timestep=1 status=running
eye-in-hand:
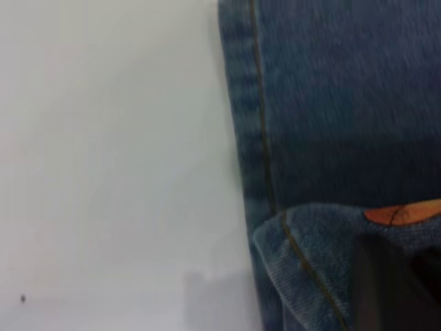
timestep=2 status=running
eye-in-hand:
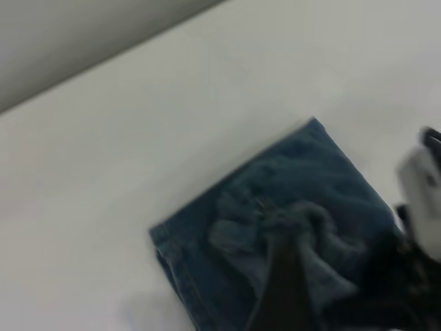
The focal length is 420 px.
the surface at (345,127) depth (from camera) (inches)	19.0
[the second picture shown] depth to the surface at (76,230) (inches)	16.4
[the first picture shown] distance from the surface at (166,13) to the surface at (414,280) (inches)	6.0
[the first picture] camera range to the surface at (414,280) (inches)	3.9
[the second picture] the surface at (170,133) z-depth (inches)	18.4
